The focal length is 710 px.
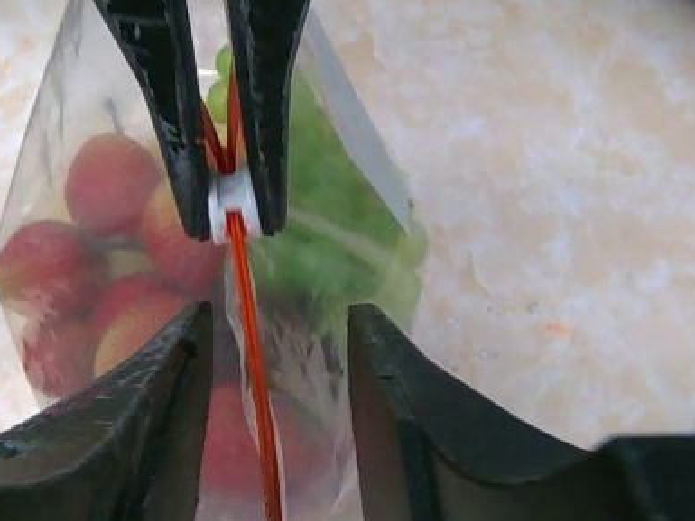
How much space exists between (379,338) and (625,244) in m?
0.330

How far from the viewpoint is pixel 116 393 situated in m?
0.095

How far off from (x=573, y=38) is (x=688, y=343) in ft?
0.655

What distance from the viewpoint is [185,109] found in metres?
0.114

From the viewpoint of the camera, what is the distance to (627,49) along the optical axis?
18.10 inches

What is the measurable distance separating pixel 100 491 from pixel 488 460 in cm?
3.8

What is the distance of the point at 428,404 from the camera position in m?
0.094

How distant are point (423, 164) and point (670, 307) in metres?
0.159

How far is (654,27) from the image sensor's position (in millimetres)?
469

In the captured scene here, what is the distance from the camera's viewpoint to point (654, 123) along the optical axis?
445 millimetres

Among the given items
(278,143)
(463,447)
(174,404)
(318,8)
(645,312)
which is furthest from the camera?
(318,8)

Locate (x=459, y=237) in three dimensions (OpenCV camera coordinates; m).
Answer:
(0.062, -0.013, 0.401)

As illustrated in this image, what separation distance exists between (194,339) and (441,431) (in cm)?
5.7

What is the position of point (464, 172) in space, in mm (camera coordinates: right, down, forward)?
(67, -52, 414)

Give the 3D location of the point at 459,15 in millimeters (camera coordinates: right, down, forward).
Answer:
(71, -157, 448)

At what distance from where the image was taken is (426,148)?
1.360 ft

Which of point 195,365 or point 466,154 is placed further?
point 466,154

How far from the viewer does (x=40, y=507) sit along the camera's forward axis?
0.047 metres

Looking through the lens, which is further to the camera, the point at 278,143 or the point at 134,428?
the point at 278,143

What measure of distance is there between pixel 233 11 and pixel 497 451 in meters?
0.072

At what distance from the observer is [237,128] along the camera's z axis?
0.435 ft

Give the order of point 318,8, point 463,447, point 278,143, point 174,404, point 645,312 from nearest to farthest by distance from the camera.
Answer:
1. point 463,447
2. point 174,404
3. point 278,143
4. point 645,312
5. point 318,8

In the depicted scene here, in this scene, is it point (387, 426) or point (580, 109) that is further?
point (580, 109)
